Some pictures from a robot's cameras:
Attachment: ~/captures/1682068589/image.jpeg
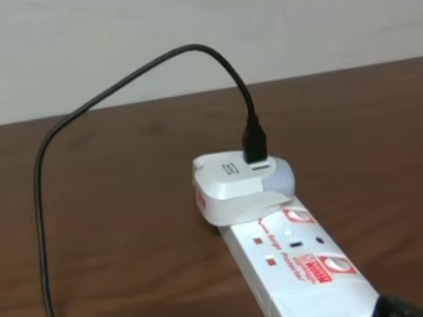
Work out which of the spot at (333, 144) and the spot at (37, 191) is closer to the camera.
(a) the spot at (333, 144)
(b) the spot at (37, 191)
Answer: b
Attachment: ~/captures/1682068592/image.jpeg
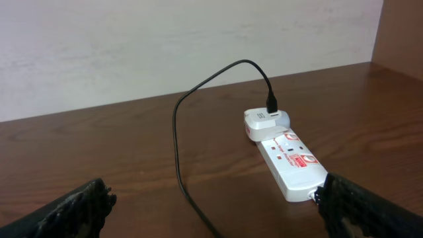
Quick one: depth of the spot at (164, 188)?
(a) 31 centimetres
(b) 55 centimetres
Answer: a
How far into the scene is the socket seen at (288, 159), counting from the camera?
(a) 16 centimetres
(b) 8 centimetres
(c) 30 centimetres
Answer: c
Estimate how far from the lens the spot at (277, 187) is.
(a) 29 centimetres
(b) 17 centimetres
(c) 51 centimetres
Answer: a
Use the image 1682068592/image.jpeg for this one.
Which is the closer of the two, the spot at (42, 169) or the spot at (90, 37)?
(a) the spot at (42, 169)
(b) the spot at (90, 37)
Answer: a
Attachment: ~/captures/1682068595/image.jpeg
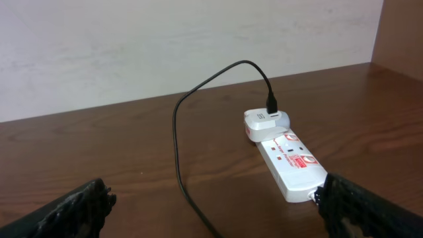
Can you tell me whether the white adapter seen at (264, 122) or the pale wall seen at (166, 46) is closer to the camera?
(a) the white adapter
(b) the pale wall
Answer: a
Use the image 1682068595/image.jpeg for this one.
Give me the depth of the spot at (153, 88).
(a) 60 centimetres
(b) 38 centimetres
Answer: a
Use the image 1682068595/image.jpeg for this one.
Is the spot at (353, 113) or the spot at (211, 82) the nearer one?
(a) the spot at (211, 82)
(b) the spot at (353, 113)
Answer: b
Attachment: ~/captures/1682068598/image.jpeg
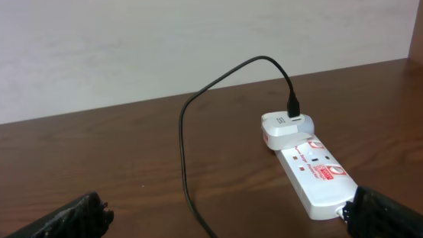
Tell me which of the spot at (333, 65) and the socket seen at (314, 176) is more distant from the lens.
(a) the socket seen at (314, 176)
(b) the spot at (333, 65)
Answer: b
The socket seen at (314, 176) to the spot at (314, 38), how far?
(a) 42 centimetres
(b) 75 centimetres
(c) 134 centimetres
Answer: a
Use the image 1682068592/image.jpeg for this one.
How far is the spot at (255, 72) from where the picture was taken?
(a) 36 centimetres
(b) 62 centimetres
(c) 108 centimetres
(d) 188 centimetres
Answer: b
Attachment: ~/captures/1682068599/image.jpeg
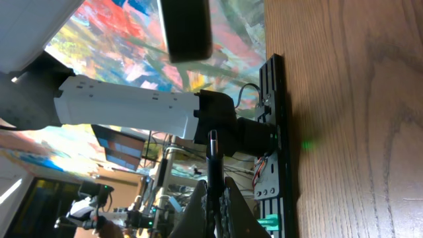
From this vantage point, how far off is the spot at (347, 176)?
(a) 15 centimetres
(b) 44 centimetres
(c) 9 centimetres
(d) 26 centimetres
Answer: d
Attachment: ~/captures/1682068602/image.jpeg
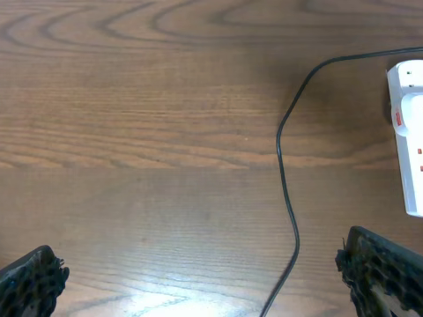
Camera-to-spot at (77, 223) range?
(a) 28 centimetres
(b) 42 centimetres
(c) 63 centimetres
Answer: b
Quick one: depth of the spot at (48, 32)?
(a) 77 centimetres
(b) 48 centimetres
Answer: b
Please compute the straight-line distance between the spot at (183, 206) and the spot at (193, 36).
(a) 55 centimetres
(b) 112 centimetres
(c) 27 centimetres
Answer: c
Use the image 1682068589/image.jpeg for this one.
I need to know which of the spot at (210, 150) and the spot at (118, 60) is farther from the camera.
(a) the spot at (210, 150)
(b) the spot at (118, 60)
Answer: b
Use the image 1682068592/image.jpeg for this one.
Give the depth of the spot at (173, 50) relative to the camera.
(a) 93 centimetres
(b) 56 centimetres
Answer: b
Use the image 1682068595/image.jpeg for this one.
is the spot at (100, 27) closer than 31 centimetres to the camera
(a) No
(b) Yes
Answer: a
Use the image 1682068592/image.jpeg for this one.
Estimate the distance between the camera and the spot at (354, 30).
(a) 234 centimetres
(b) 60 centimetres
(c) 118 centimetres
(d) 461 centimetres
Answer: b
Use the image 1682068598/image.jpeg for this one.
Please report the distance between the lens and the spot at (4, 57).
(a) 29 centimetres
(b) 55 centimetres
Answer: b
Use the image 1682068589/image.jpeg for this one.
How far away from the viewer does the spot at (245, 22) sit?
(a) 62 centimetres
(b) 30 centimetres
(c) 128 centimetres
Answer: a
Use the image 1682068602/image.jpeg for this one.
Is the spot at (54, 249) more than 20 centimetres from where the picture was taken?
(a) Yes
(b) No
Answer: a
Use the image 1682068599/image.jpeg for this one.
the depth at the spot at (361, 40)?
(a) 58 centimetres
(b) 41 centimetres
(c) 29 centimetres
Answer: c
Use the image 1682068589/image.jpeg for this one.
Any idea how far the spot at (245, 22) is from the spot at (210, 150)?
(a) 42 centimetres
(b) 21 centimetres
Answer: b
